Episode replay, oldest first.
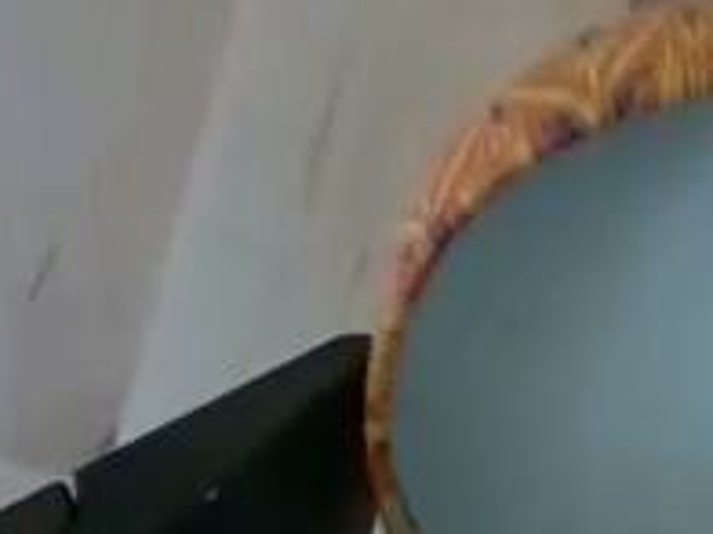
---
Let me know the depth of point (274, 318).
5.7 inches

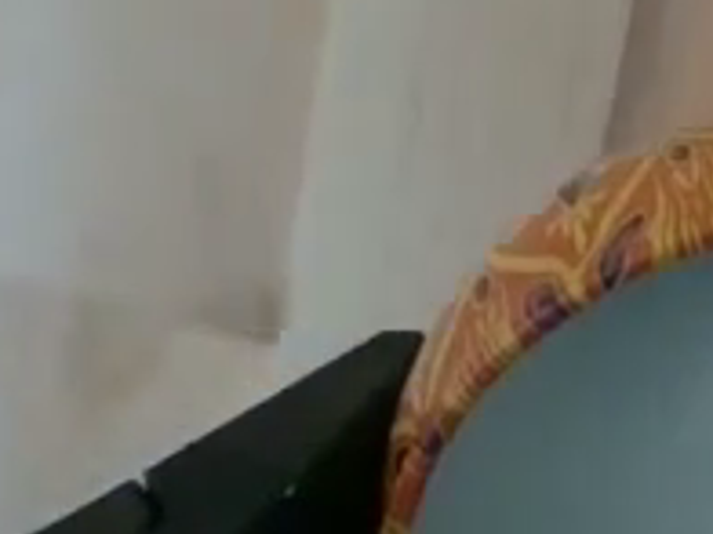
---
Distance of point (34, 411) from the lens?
7.6 inches

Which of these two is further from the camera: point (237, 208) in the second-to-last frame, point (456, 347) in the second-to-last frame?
point (237, 208) in the second-to-last frame

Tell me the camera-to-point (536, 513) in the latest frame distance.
3.3 inches

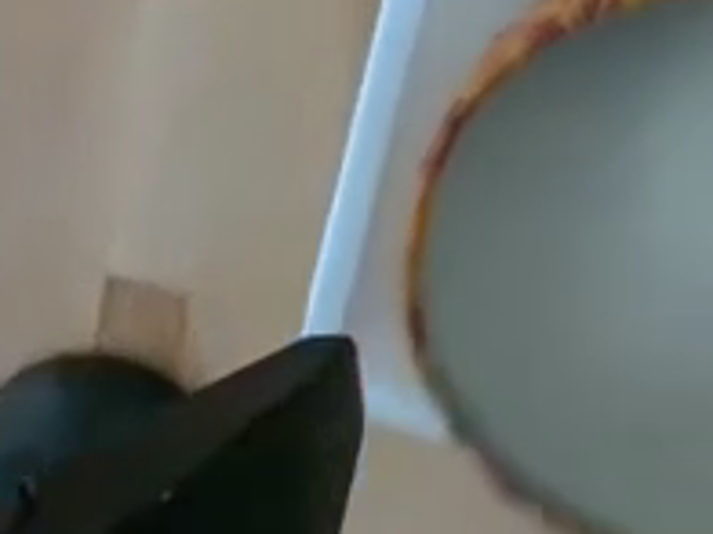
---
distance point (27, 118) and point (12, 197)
0.9 inches

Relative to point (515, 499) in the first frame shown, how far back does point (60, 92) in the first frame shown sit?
1.8 inches

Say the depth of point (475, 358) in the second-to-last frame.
3.2 inches

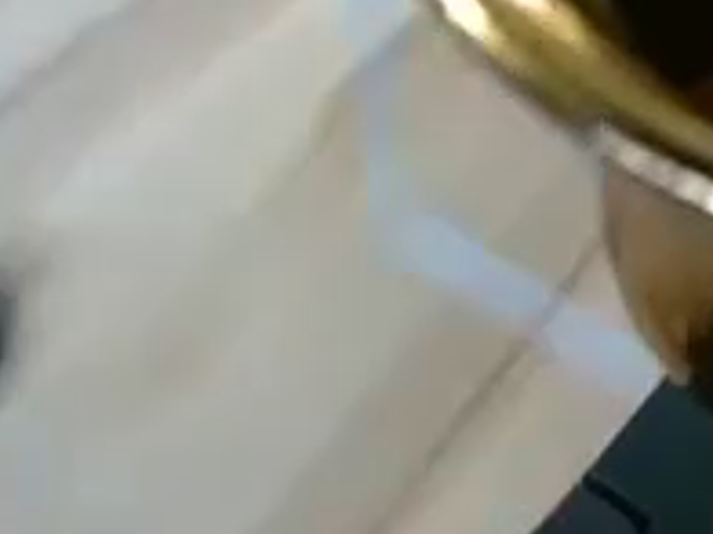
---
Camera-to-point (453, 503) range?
14.0 inches

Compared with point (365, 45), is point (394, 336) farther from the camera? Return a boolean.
false

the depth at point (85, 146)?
16.7 inches

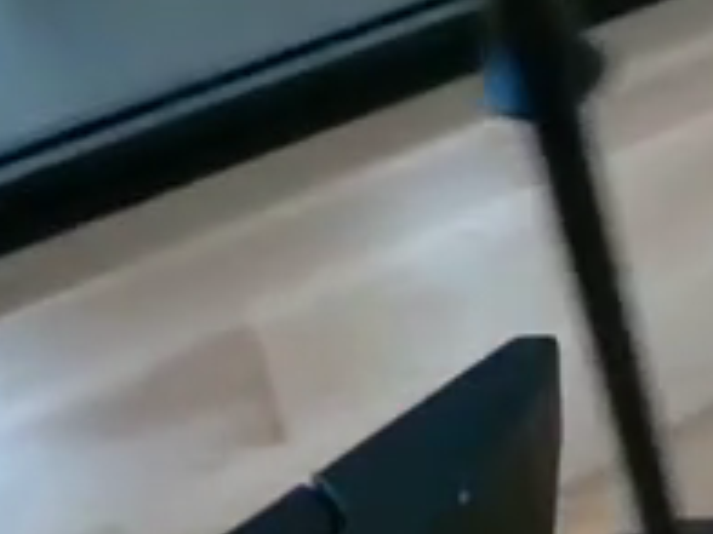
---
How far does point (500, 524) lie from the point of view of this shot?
3.3 inches

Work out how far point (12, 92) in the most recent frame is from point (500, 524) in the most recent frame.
78.2 inches

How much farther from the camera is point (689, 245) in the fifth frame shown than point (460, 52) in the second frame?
5.6 inches

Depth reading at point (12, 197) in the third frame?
14.2 inches

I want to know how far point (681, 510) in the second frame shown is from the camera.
3.3 inches

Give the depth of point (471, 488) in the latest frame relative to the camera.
3.1 inches

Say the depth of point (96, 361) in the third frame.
14.2 inches

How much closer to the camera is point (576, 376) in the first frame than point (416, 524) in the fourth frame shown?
10.3 inches

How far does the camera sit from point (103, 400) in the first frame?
6.0 inches

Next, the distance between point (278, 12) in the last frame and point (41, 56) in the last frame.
14.6 inches

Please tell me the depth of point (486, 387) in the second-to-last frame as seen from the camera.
14.7 inches

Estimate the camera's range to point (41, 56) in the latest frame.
80.9 inches

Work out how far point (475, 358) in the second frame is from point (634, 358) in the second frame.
0.4 inches

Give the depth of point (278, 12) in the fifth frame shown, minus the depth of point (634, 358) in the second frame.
77.2 inches

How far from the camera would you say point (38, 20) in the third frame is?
13.7 inches

